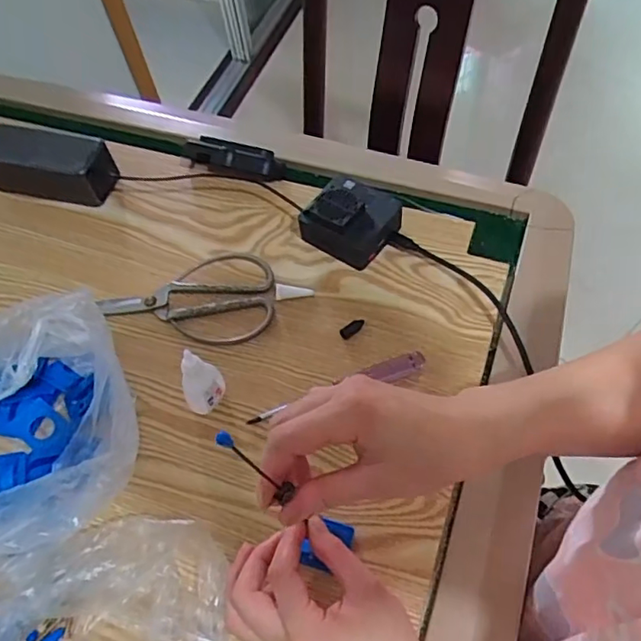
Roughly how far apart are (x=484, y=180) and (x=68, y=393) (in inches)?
18.03

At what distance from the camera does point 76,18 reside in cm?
125.3

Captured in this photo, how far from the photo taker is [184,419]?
0.48m

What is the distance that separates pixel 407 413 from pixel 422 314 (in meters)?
0.23

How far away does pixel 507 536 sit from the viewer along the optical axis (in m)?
0.42

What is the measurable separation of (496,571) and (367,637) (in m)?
0.14

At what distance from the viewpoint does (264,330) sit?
1.691ft

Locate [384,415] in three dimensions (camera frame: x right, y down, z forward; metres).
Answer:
(0.033, 0.048, 0.289)

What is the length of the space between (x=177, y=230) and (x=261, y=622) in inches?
15.25

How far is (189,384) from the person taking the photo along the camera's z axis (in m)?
0.45

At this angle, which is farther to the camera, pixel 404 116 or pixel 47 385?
pixel 404 116

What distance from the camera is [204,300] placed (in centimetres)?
53.8

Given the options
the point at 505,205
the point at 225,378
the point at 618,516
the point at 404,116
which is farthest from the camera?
the point at 404,116

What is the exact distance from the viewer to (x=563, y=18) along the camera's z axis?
41.08 inches

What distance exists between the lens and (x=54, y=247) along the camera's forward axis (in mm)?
591

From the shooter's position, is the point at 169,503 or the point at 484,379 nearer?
the point at 169,503

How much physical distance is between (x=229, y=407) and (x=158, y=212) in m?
0.24

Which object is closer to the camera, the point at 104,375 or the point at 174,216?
the point at 104,375

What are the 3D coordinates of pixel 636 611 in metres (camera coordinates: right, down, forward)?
(0.170, 0.156, 0.296)

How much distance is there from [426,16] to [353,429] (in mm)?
731

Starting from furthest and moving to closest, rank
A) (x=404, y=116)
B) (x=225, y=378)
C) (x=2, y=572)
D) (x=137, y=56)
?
(x=137, y=56), (x=404, y=116), (x=225, y=378), (x=2, y=572)

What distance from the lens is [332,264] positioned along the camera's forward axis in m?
0.55

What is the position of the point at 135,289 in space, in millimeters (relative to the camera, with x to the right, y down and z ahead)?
(-177, -29, 559)
